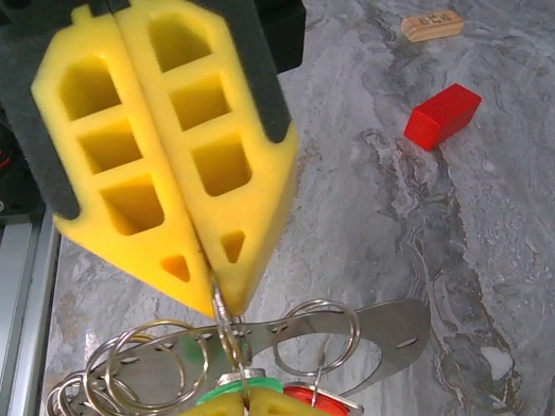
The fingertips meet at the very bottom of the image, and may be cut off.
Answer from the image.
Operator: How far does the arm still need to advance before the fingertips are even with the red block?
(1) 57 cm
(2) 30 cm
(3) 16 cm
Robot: (2)
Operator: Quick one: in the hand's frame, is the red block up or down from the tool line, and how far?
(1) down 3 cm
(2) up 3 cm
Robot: (2)
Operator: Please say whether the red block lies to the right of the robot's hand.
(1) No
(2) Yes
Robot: (2)
